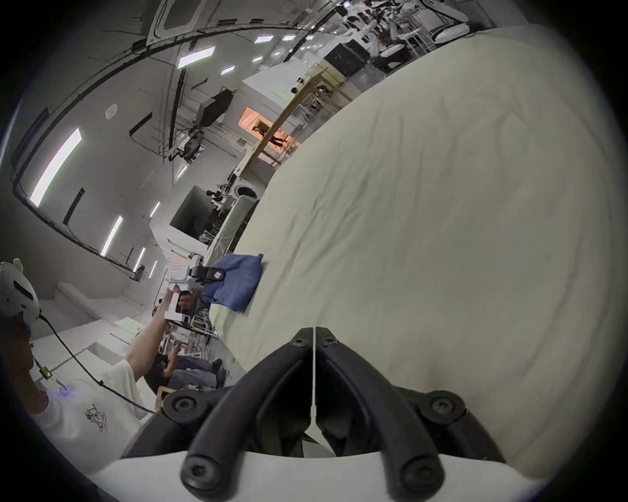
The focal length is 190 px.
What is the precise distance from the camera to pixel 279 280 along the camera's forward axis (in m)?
0.38

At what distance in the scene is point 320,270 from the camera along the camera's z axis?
0.28m

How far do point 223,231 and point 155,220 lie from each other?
6027 millimetres

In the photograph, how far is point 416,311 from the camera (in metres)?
0.14

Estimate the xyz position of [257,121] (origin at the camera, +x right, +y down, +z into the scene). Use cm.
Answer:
(-230.1, -524.8, 610.1)

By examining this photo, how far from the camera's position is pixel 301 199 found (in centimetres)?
51.9

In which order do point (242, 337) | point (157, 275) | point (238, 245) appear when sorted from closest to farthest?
point (242, 337) → point (238, 245) → point (157, 275)

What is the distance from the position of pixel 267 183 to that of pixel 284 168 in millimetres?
1662

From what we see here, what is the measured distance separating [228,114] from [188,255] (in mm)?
5909

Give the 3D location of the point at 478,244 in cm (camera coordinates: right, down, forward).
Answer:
(13.8, -0.5, 11.7)

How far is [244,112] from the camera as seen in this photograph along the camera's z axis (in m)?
5.61

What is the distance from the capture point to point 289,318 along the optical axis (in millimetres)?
284

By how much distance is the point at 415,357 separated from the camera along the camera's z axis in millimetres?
121

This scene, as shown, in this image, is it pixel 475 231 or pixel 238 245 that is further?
pixel 238 245

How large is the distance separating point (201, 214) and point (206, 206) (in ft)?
1.28

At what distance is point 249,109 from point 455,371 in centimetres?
825.9

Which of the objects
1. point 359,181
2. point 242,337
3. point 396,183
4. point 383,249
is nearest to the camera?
point 383,249

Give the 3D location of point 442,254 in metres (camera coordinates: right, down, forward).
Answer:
(0.117, 0.003, 0.143)

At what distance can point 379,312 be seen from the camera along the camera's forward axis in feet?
0.56

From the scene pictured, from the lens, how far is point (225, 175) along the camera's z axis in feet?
21.93

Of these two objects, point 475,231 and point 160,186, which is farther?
point 160,186

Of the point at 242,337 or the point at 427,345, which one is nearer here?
the point at 427,345

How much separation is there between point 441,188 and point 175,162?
8.50m
